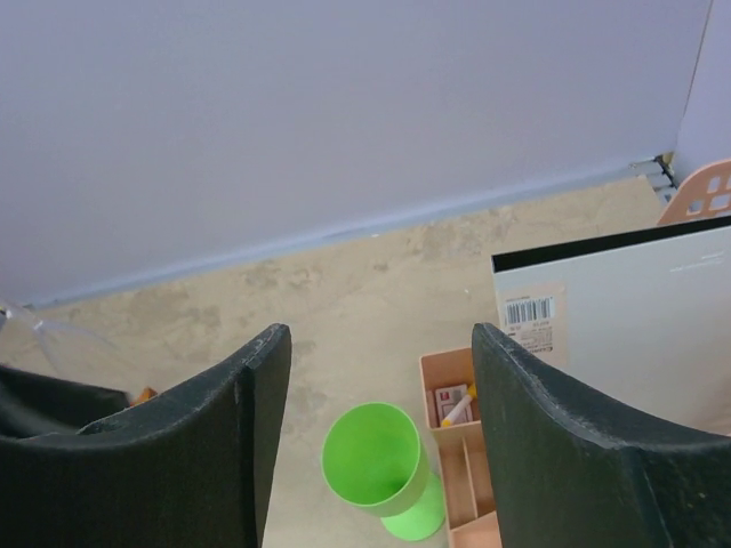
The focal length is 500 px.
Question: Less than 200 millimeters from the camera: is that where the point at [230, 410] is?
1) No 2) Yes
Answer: 2

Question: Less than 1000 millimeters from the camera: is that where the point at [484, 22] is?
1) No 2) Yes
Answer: 2

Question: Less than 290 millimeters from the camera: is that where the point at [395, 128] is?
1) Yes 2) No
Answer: 2

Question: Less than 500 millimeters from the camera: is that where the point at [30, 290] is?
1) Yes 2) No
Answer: 2

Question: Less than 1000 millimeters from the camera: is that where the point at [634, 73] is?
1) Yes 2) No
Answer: 1

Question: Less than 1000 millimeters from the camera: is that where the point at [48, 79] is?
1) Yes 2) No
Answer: 1

